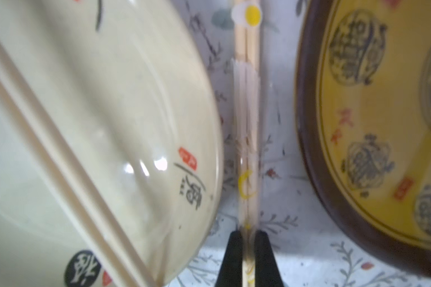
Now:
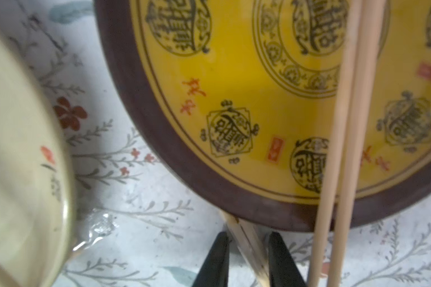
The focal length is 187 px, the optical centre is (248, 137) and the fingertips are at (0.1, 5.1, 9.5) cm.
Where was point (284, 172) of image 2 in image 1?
[406, 213]
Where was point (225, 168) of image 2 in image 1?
[357, 201]
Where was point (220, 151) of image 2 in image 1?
[354, 184]
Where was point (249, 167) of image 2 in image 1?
[376, 202]
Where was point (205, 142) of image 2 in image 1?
[343, 173]
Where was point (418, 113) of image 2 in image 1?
out of view
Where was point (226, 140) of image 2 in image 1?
[360, 173]
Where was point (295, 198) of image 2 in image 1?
[413, 240]
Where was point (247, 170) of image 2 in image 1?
[374, 205]
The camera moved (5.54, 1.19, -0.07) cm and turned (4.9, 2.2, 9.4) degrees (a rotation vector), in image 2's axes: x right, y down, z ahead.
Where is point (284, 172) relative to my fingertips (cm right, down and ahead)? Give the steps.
In image 1: (406, 213)
Lens distortion: small
With the camera's turn undone = (406, 213) rotated by (-4.9, -2.2, -9.4) degrees = (410, 203)
Disparity in x = 410 - 284 = 126 px
Pixels from centre = 410 - 248 = 162 px
Depth = (focal length · move right - pixels from centre · move ahead) / disparity = (187 · 5.54 - 162 · (-0.07)) / 126 = (1035.98 - (-11.34)) / 126 = 1047.32 / 126 = 8.3 cm
Right of the camera = (x - centre x) · depth / focal length = (284 - 248) · 8.3 / 187 = 1.6 cm
Down from the camera = (y - centre y) · depth / focal length = (172 - 137) · 8.3 / 187 = 1.6 cm
Offset = (right, down, depth) - fingertips = (1.6, 1.6, 8.3) - (0.1, 5.1, 9.5) = (1.5, -3.5, -1.2) cm
Would closing now pinch that exact spot? no
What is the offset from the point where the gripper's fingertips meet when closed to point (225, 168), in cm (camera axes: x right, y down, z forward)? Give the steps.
In image 1: (357, 201)
Lens distortion: small
With the camera's turn undone = (357, 201) rotated by (-4.9, -2.2, -9.4) degrees = (361, 199)
Disparity in x = 361 - 225 = 136 px
Pixels from centre = 361 - 248 = 113 px
Depth = (focal length · move right - pixels from centre · move ahead) / disparity = (187 · 5.54 - 113 · (-0.07)) / 136 = (1035.98 - (-7.91)) / 136 = 1043.89 / 136 = 7.7 cm
Right of the camera = (x - centre x) · depth / focal length = (225 - 248) · 7.7 / 187 = -0.9 cm
Down from the camera = (y - centre y) · depth / focal length = (168 - 137) · 7.7 / 187 = 1.3 cm
Offset = (right, down, depth) - fingertips = (-0.9, 1.3, 7.7) - (0.1, 5.1, 9.5) = (-1.0, -3.8, -1.8) cm
Would closing now pinch that exact spot? no
